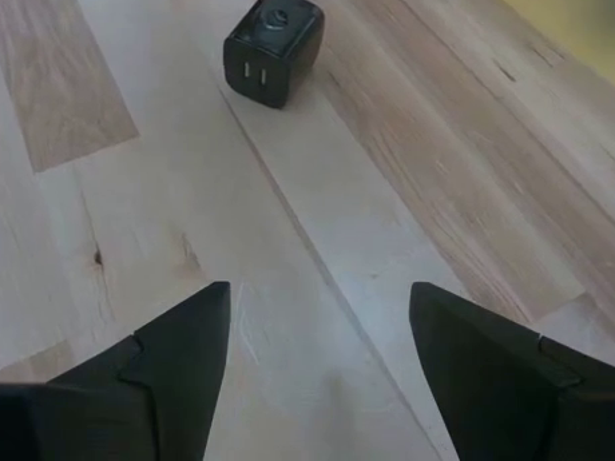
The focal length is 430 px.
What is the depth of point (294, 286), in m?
0.17
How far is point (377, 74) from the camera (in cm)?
21.7
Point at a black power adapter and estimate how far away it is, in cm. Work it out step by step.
Position in the image: (272, 46)
Opposite edges: (239, 22), (307, 70)
Span in the image = sqrt((307 - 239)**2 + (70 - 22)**2) = 83 px
Real span ~ 3.6 cm
Distance from the camera = focal length * real span / span in the image = 430 * 3.6 / 83 = 18.7 cm
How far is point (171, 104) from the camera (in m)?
0.20
